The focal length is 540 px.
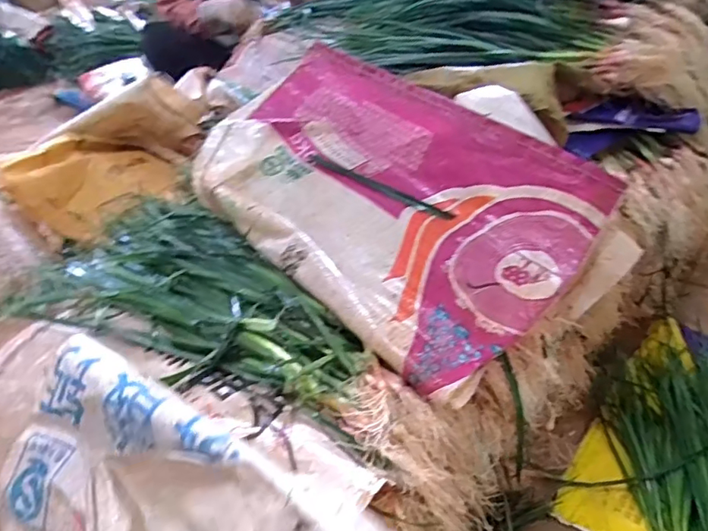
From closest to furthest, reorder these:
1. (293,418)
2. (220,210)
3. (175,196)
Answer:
1. (293,418)
2. (220,210)
3. (175,196)

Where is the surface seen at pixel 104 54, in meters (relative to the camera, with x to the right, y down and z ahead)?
(-1.081, -0.917, 2.432)

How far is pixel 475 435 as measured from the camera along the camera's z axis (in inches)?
22.88

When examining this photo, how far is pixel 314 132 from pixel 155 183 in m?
0.408

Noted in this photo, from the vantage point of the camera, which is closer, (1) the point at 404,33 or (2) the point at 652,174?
(2) the point at 652,174

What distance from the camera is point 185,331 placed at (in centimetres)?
63.3

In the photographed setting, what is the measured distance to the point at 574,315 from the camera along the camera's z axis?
2.219 ft

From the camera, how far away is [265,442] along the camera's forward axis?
49.5 cm

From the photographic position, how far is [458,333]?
1.928 feet

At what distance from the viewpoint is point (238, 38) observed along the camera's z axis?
5.663ft

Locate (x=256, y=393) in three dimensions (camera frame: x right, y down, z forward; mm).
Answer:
(-99, 130, 557)

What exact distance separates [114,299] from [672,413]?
83.2cm

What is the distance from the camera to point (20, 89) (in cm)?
248.6

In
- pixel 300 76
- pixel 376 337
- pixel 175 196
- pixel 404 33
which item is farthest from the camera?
pixel 175 196

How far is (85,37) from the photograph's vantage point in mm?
2460

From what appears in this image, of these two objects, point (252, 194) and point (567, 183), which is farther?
point (252, 194)

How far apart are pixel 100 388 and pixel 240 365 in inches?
5.24

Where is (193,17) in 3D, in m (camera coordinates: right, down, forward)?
(-0.488, -0.760, 1.687)

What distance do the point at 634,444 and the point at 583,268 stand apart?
354 millimetres

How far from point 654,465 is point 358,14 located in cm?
102.9

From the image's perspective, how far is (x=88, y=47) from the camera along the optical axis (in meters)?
2.457

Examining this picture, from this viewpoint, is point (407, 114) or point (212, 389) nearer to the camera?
point (212, 389)

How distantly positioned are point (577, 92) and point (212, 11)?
127.8 centimetres
